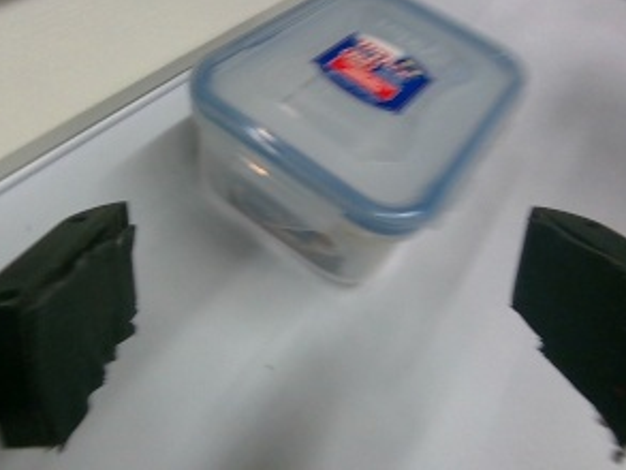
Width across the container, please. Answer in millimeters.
89

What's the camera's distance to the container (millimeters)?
149

